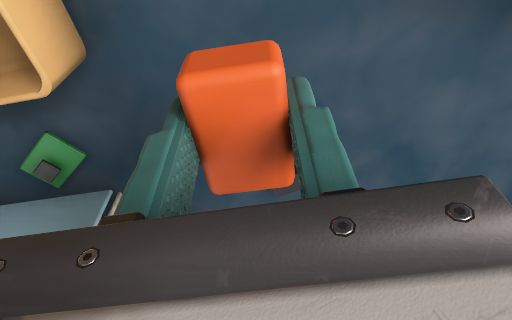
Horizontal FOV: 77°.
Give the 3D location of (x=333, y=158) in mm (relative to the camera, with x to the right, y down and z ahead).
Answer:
(23, 0, 94)

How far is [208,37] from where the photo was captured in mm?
197

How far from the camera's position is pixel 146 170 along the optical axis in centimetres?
10.6

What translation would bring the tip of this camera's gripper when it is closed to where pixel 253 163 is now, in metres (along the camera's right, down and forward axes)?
(0.005, 0.027, -0.015)

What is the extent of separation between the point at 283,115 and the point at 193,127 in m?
0.04

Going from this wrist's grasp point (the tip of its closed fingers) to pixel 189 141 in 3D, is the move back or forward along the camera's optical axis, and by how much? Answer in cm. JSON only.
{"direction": "back", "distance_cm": 2.3}

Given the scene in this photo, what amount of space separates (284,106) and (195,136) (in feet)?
0.12

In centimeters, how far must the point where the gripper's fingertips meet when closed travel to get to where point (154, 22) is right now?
8.7

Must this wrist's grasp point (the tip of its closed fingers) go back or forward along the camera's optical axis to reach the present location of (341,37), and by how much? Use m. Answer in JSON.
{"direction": "forward", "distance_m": 0.048}

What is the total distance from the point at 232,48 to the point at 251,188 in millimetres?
60

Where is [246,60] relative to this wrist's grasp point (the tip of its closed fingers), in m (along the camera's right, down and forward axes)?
(0.003, -0.010, -0.035)

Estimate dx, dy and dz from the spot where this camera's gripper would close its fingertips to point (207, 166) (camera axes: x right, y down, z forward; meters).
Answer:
(-0.014, 0.028, -0.014)

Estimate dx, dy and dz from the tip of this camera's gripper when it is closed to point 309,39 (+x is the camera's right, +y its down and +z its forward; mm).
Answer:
(39, -49, 48)

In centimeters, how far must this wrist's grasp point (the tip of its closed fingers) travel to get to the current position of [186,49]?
7.6

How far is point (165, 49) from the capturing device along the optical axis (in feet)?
0.66

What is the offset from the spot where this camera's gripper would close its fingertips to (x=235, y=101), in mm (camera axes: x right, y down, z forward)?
(-1, 4, -33)

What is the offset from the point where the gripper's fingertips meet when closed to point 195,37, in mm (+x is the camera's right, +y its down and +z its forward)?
(-31, -49, 46)

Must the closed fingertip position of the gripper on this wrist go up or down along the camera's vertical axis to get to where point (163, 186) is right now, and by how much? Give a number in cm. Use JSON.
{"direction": "down", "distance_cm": 3.3}

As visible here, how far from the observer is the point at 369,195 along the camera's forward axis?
65mm

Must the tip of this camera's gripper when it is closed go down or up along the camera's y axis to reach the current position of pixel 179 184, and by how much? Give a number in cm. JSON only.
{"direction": "down", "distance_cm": 3.4}
